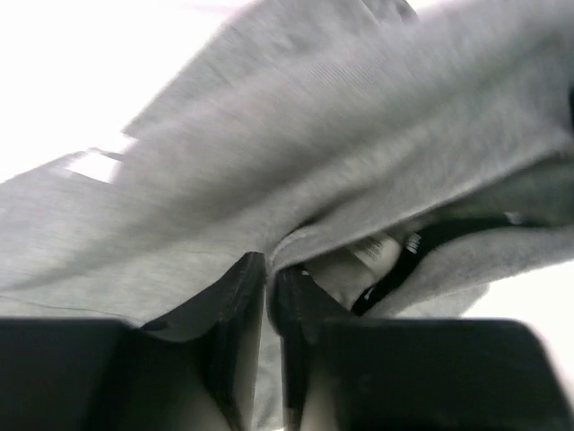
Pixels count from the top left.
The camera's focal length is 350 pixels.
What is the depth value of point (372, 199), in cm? 18.3 centimetres
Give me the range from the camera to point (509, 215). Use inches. 7.9 inches
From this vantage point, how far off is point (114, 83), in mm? 223 millimetres
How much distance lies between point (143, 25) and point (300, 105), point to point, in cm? 14.5 centimetres
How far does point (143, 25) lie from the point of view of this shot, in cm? 23.2 centimetres
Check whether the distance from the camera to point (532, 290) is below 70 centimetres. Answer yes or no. yes
